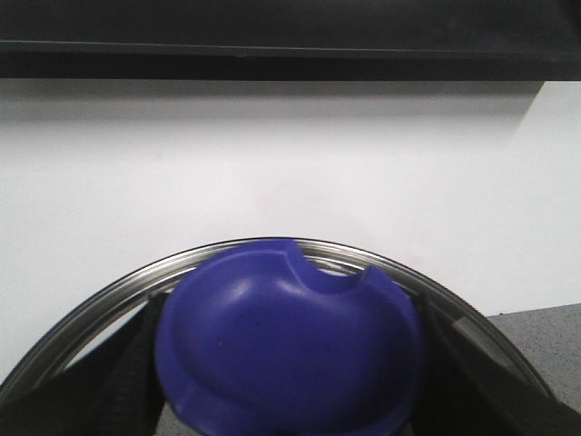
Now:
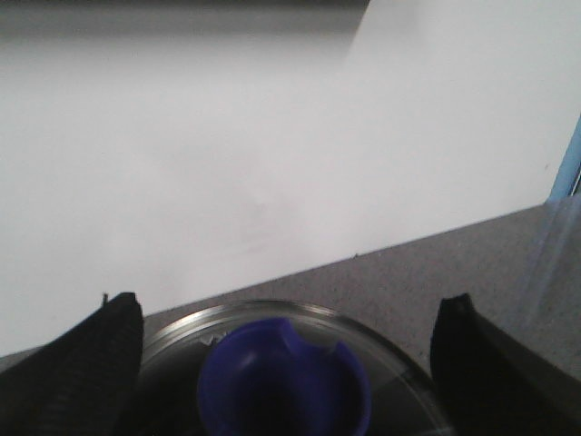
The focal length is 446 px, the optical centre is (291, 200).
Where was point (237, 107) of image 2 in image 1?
[411, 174]
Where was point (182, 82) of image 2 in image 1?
[370, 153]
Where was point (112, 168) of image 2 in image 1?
[306, 220]
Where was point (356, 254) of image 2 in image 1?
[500, 313]
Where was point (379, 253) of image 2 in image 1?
[525, 316]
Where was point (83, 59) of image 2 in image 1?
[302, 136]
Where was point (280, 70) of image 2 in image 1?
[451, 144]
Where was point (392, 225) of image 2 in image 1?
[541, 290]
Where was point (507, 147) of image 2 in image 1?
out of view
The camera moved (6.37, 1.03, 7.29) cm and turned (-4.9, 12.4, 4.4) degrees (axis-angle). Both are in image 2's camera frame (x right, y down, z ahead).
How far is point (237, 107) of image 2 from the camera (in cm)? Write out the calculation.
Same point in image 1: (411, 174)
Lens distortion: small
With the camera's turn undone = (411, 174) rotated by (4.9, -12.4, -4.4) degrees = (309, 132)
Shift in x = 309 - 237 = 72 px
Pixels from centre = 309 - 291 = 18 px
Depth = (focal length × move right - pixels from centre × move ahead) / shift = (446 × 6.37 - 18 × 7.29) / 72 = (2841.02 - 131.22) / 72 = 2709.8 / 72 = 37.6 cm
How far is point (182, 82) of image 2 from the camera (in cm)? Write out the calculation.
Same point in image 1: (370, 153)
Lens distortion: small
With the camera's turn undone = (370, 153) rotated by (4.9, -12.4, -4.4) degrees = (268, 113)
Shift in x = 268 - 182 = 86 px
Pixels from centre = 268 - 291 = -23 px
Depth = (focal length × move right - pixels from centre × move ahead) / shift = (446 × 6.37 - (-23) × 7.29) / 86 = (2841.02 - (-167.67)) / 86 = 3008.69 / 86 = 35.0 cm
